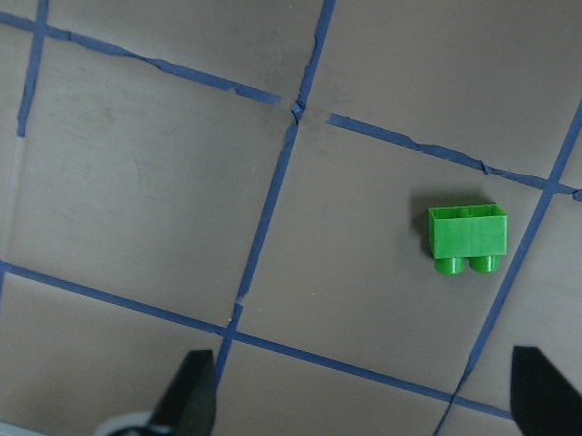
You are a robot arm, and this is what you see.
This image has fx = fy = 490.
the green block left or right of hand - right
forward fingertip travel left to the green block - 26.1 cm
